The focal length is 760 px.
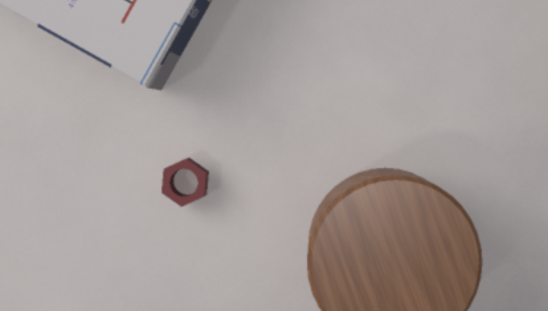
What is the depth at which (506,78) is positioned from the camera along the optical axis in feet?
0.768

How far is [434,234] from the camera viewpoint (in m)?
0.204

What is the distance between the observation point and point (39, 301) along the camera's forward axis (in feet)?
0.806

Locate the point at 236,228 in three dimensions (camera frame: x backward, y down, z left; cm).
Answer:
(-24.1, 2.3, 1.2)

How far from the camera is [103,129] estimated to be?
0.242m

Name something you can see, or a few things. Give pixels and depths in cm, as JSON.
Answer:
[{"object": "nut", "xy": [171, 188], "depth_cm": 23.5}, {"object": "cylinder", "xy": [392, 260], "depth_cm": 20.5}]

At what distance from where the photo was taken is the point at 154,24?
0.217m

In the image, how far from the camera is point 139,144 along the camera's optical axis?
9.51 inches

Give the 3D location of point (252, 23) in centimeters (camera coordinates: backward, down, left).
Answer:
(-23.8, -4.1, 0.7)

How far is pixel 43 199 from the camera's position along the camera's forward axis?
244mm

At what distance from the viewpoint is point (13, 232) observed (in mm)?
245
